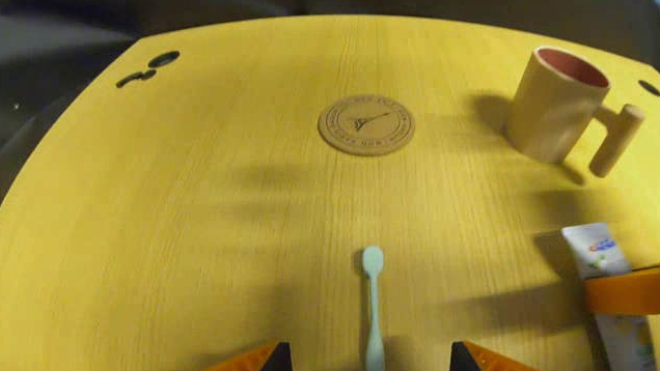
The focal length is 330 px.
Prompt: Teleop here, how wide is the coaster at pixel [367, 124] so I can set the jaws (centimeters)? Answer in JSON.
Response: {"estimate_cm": 9.2}

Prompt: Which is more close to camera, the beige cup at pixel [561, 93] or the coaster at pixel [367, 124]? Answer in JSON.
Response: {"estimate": "beige cup"}

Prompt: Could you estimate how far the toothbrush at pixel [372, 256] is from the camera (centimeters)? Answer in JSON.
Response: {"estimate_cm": 22.0}

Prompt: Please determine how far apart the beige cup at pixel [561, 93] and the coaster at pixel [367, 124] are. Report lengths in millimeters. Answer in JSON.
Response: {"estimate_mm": 180}

